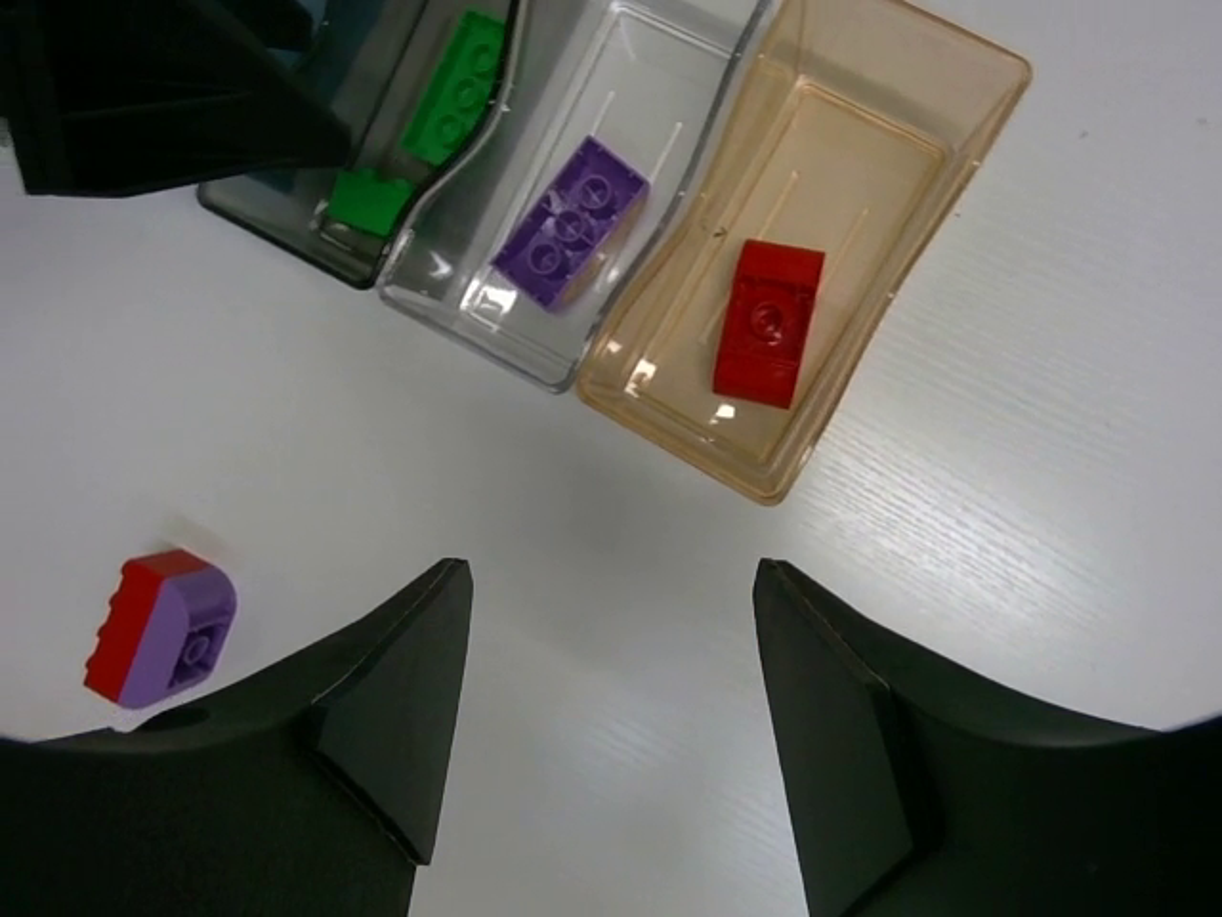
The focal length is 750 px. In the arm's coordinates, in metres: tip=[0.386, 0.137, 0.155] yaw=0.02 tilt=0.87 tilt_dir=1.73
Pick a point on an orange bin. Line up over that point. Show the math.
Orange bin: at (898, 115)
Spot straight below the gripper: (682, 519)
Gap right in the picture ≈ 0.086 m
Gap up in the picture ≈ 0.157 m
Picture right, in the arm's axes = (cos(yaw), sin(yaw)) = (cos(0.02), sin(0.02)) = (1.000, 0.020)
Picture up, in the arm's axes = (-sin(yaw), cos(yaw)) = (-0.020, 1.000)
Move = gap right · picture right + gap up · picture up = 0.086 · (1.000, 0.020) + 0.157 · (-0.020, 1.000) = (0.083, 0.159) m
Goal = tip + move = (0.386, 0.137) + (0.083, 0.159) = (0.469, 0.296) m
Length of the move = √(0.083² + 0.159²) = 0.179 m
Lined up before moving (within 0.02 m)? 0.179 ≥ 0.02, so no
